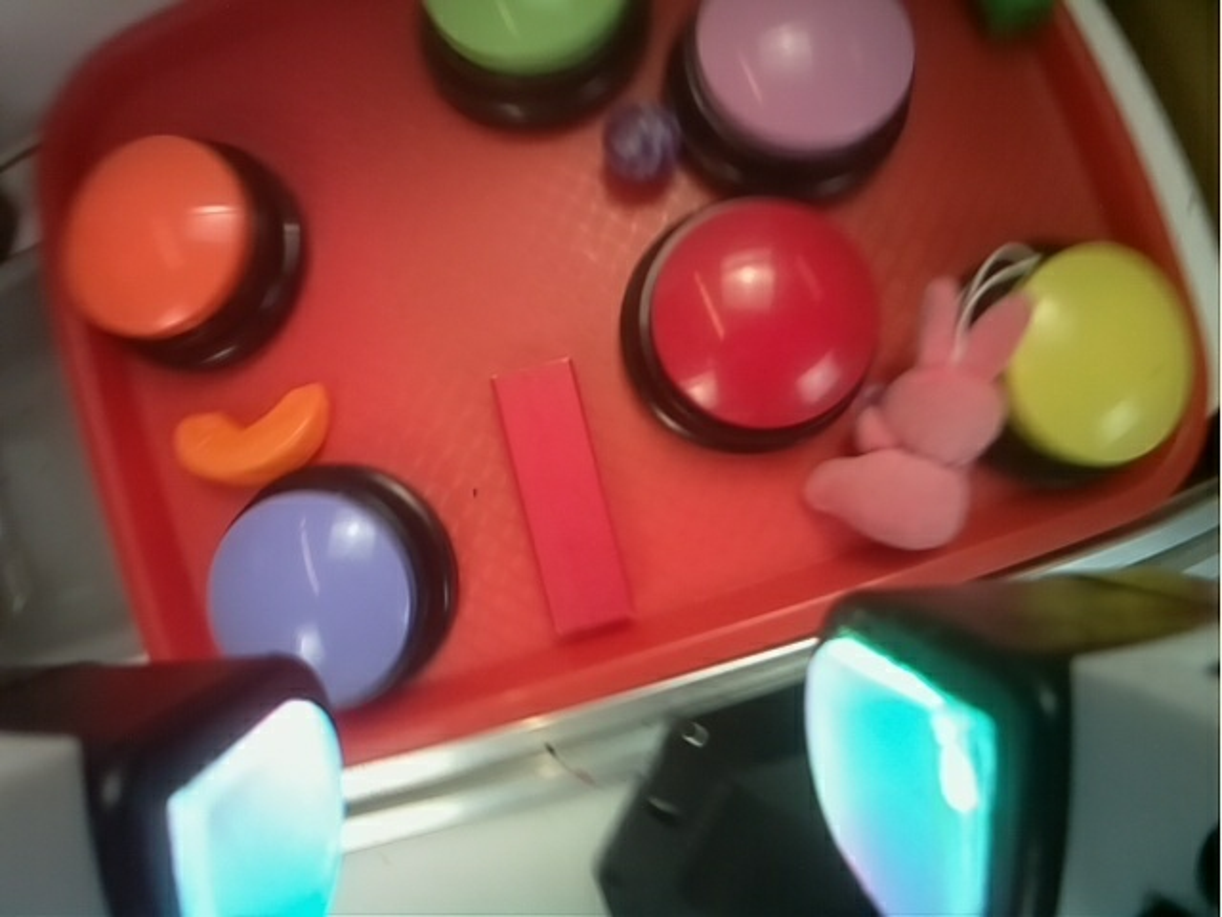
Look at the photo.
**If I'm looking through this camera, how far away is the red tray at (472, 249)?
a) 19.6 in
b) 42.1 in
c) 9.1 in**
c) 9.1 in

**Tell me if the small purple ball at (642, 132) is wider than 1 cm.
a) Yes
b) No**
a) Yes

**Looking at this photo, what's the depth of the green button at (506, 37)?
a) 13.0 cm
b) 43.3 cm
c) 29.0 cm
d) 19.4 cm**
d) 19.4 cm

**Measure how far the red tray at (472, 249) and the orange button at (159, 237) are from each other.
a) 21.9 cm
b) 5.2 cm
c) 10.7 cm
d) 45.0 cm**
c) 10.7 cm

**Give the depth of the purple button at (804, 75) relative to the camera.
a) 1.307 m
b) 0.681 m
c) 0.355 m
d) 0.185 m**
d) 0.185 m

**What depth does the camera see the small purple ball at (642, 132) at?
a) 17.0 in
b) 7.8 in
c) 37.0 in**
b) 7.8 in

